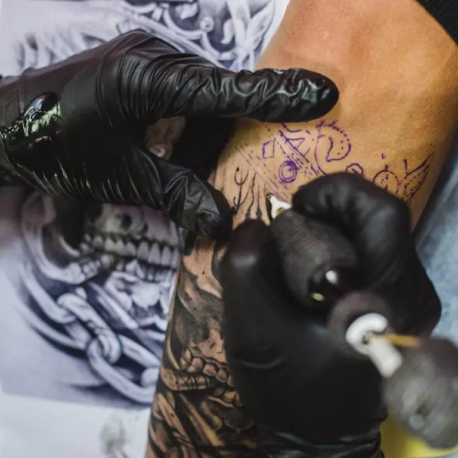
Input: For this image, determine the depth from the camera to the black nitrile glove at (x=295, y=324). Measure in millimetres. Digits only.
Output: 327
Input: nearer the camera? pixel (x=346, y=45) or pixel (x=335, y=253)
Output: pixel (x=335, y=253)
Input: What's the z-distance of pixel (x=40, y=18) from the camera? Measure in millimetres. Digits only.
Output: 480
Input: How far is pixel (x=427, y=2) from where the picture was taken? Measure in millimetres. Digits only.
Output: 335
